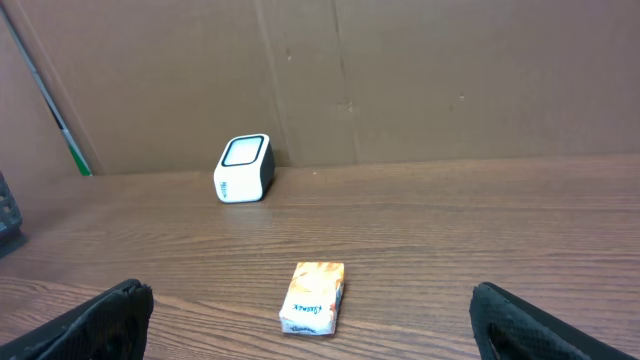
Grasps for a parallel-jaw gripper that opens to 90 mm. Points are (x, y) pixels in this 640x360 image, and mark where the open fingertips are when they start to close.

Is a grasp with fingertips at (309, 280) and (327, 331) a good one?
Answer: No

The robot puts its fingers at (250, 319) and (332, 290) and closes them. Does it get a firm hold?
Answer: No

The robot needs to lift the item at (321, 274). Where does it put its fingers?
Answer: [[281, 298], [355, 309]]

